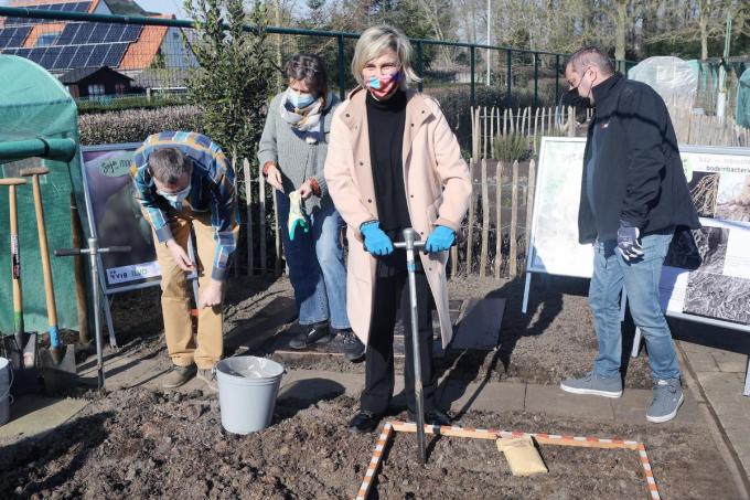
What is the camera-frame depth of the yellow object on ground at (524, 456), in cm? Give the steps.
Edge pixels: (496, 440), (547, 471)
Physical size parallel to the image plane ≈ 27.5 cm
Apparent size = √((547 - 496)² + (471 - 440)²) = 60 px
Focal length ≈ 740 px
Distance = focal length · physical size / apparent size = 740 · 27.5 / 60 = 339.2 cm
